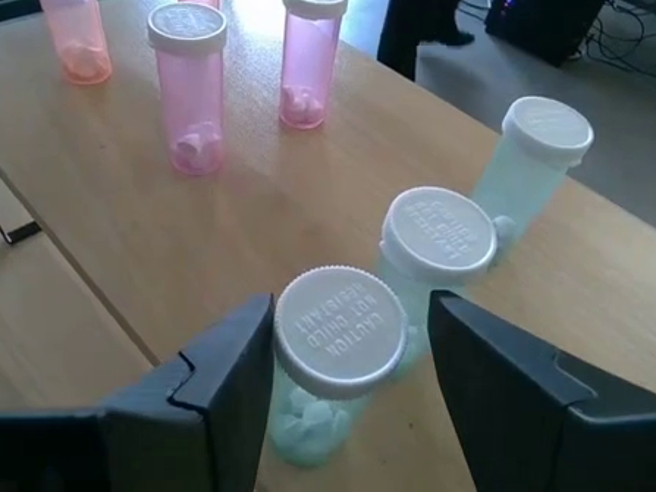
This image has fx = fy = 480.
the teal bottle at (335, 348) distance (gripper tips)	22 millimeters
